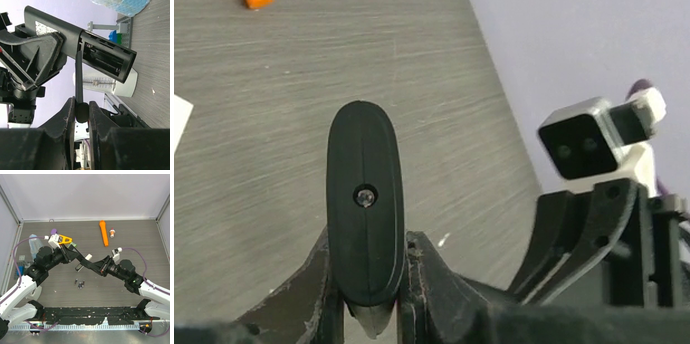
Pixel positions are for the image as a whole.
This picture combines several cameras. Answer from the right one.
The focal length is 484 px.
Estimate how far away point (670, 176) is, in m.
0.692
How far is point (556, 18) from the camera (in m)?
0.734
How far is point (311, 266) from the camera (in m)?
0.108
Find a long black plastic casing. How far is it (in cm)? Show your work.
Location: (364, 179)
Endpoints: (366, 101), (366, 306)
Span in pixels = 306 − 101 = 205 px
Real span ≈ 4.0 cm
Distance from the camera = focal length × real span / span in pixels = 484 × 4.0 / 205 = 9.4 cm
